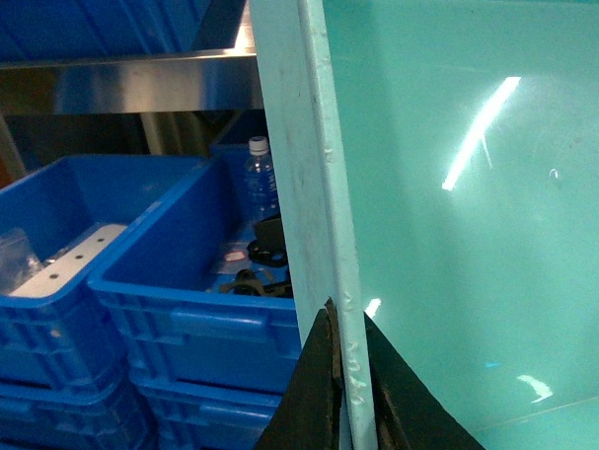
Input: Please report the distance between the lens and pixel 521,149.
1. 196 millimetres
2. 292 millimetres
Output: 1. 196 millimetres
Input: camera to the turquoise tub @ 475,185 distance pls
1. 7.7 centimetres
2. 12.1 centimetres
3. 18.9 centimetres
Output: 3. 18.9 centimetres
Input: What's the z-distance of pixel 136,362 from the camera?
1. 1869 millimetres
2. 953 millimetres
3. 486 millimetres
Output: 3. 486 millimetres
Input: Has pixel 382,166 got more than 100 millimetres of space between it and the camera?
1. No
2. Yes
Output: 2. Yes
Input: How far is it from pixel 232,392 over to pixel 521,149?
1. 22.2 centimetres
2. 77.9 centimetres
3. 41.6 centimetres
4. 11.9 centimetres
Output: 3. 41.6 centimetres
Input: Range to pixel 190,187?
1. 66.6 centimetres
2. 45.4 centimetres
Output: 1. 66.6 centimetres
